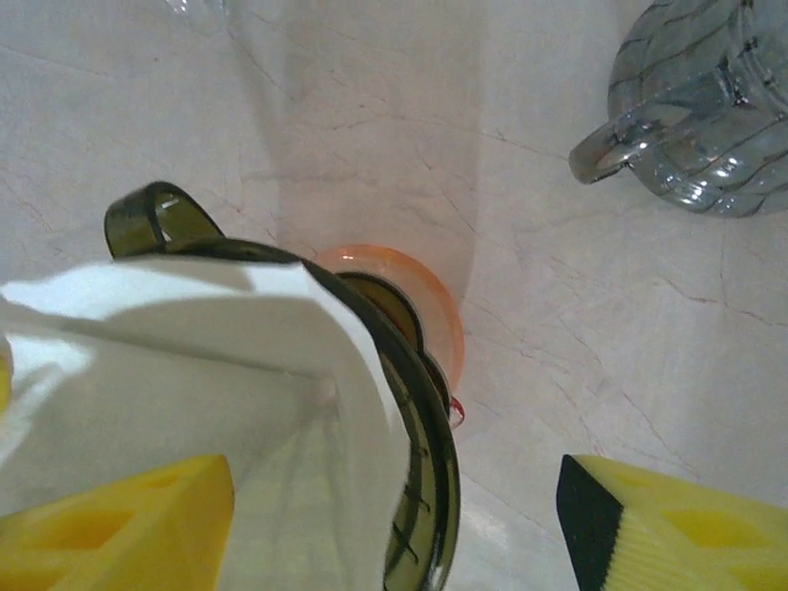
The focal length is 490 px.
Relative to the jaws, the side-to-side position of the white paper filter @ (184,356) is 5 centimetres left.
Along the camera's viewing axis, the dark dripper @ (425,431) is 10 centimetres out.
To be level with the white paper filter @ (184,356), the gripper must still advance 4 centimetres.
